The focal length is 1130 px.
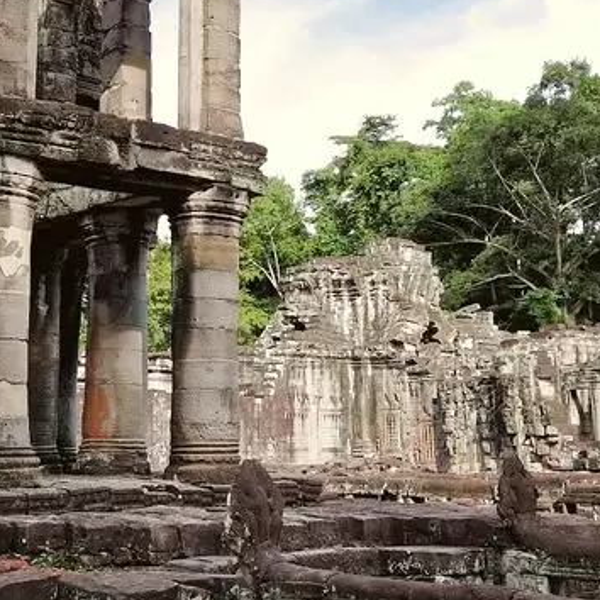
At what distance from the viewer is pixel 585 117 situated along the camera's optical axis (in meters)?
40.3

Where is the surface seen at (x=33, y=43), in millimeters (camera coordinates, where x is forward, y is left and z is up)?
(10273, 2486, 2390)

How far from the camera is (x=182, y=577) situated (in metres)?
6.42

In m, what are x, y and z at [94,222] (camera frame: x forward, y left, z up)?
(13.25, 2.44, 0.92)

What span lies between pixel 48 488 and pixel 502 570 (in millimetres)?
3876

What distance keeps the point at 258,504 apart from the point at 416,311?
80.2 ft

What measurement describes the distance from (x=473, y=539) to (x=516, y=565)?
0.60m

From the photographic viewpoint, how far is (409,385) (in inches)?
1152

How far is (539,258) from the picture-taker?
138 ft

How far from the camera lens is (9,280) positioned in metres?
9.88

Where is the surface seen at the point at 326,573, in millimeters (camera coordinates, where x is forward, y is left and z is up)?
(6046, -133, -1430)

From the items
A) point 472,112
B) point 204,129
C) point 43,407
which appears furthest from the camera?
point 472,112

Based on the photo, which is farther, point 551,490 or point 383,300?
point 383,300

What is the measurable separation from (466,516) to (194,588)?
3449 mm

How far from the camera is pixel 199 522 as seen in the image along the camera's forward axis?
7.99 metres

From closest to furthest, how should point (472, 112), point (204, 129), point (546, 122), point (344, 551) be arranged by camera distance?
point (344, 551)
point (204, 129)
point (546, 122)
point (472, 112)

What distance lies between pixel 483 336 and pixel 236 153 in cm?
2076

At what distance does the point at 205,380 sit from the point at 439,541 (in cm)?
349

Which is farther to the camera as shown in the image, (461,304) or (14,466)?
(461,304)

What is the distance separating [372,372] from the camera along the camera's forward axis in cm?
2934

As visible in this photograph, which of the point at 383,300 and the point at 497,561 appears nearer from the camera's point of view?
the point at 497,561

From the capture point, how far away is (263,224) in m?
51.9

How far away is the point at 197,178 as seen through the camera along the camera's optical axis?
1117cm
